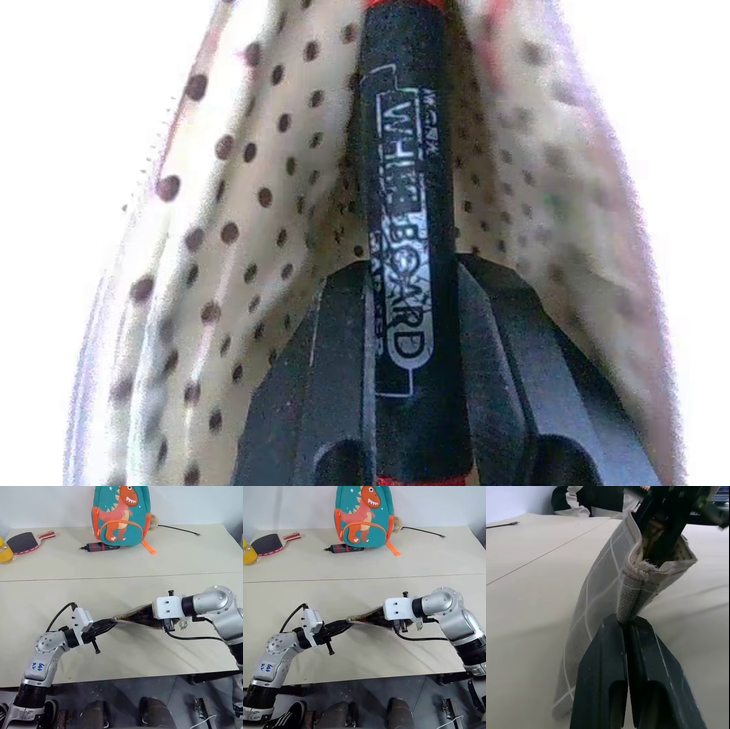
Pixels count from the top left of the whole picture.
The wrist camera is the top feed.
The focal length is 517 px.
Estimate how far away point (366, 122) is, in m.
0.09
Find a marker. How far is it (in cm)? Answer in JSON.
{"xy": [403, 220], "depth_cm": 9.0}
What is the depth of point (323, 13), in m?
0.10
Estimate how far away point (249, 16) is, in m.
0.08
